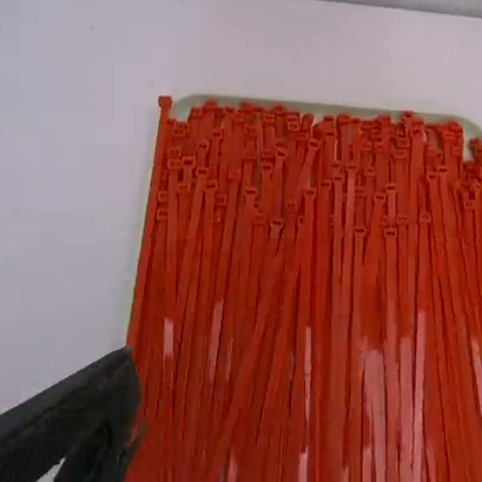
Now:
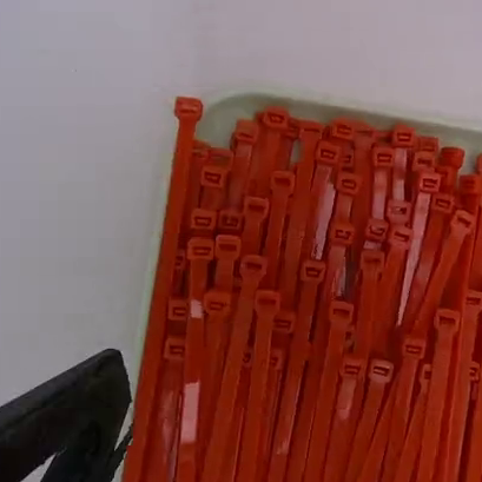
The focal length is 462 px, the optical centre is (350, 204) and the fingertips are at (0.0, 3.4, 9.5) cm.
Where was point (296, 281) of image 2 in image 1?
[226, 179]
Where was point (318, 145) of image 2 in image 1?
[234, 114]
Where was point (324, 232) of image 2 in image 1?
[240, 155]
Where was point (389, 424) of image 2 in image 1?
[284, 248]
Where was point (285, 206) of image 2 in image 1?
[218, 145]
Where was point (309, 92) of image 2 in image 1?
[231, 89]
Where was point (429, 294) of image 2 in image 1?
[299, 183]
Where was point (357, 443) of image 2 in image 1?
[266, 258]
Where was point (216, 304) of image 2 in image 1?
[183, 187]
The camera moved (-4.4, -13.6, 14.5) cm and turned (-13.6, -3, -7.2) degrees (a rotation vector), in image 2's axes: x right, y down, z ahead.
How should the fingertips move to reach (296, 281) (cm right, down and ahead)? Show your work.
In image 1: (226, 179)
Lens distortion: small
Corrected for the turn = (226, 179) rotated by (13.6, 3, 7.2) degrees = (258, 52)
Disparity in y = 52 − 281 = -229 px
Pixels from centre = 52 − 204 = -152 px
Depth = (focal length × move down − pixels from centre × move ahead) / disparity = (462 × (-13.6) − (-152) × 14.5) / (-229) = (-6283.2 − (-2204)) / (-229) = -4079.2 / (-229) = 17.8 cm
Right of the camera = (x − centre x) × depth / focal length = (296 − 350) × 17.8 / 462 = -2.1 cm
Down from the camera = (y − centre y) × depth / focal length = (281 − 204) × 17.8 / 462 = 3.0 cm
From the fingertips = (right, down, depth) − fingertips = (-2.1, 3.0, 17.8) − (0.0, 3.4, 9.5) = (-2.1, -0.4, 8.3) cm
Would the fingertips close on that exact spot? no
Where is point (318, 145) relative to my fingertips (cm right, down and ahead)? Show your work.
In image 1: (234, 114)
Lens distortion: small
Corrected for the turn = (234, 114) rotated by (13.6, 3, 7.2) degrees = (271, -20)
Disparity in y = -20 − 145 = -165 px
Pixels from centre = -20 − 204 = -224 px
Depth = (focal length × move down − pixels from centre × move ahead) / disparity = (462 × (-13.6) − (-224) × 14.5) / (-165) = (-6283.2 − (-3248)) / (-165) = -3035.2 / (-165) = 18.4 cm
Right of the camera = (x − centre x) × depth / focal length = (318 − 350) × 18.4 / 462 = -1.3 cm
Down from the camera = (y − centre y) × depth / focal length = (145 − 204) × 18.4 / 462 = -2.3 cm
From the fingertips = (right, down, depth) − fingertips = (-1.3, -2.3, 18.4) − (0.0, 3.4, 9.5) = (-1.3, -5.7, 8.9) cm
Would the fingertips close on that exact spot? no
